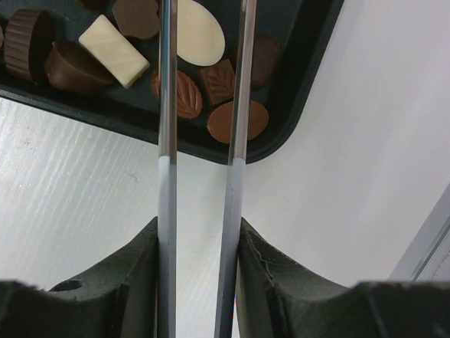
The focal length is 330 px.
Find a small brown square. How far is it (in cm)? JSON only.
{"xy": [218, 74], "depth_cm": 18.3}
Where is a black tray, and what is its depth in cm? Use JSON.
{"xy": [299, 21], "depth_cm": 19.4}
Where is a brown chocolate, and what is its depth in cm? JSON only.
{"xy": [220, 119], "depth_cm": 18.8}
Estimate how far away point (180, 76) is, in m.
0.182
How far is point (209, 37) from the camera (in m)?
0.177
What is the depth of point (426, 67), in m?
0.218
